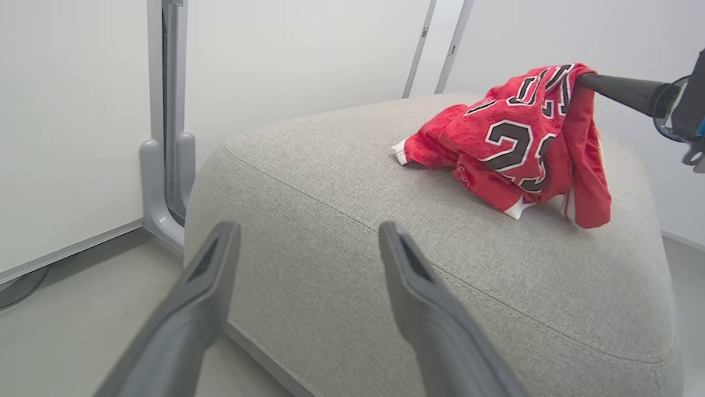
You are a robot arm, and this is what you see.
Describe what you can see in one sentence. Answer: A red jersey with black and white lettering and numbers lies on a light grey upholstered surface, with a dark arm reaching to it from the right, white panels behind, and two grey gripper fingers in the foreground.
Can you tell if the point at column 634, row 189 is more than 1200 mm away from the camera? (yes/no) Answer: No
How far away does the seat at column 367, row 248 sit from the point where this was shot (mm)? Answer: 348
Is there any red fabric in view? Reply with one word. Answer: Yes
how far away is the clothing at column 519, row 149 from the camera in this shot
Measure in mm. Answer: 345
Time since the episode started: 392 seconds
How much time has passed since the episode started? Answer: 392 seconds
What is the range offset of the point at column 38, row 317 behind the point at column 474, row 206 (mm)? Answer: 158
